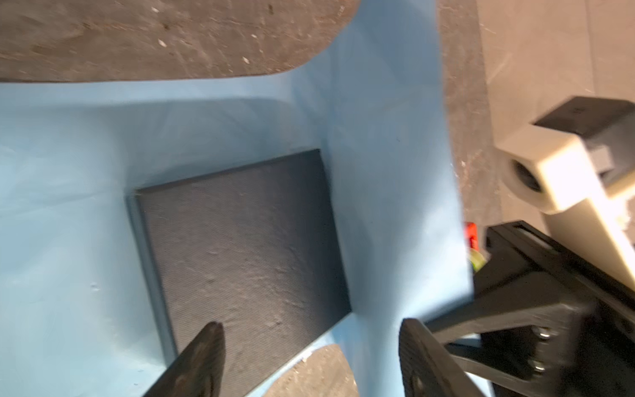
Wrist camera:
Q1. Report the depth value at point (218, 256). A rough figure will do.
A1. 0.17 metres.

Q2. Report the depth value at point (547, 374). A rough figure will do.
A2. 0.15 metres.

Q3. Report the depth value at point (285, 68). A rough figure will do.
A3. 0.29 metres.

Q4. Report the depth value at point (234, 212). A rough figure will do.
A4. 0.18 metres.

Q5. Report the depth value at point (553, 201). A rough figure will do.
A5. 0.12 metres.

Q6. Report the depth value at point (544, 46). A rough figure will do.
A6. 0.63 metres.

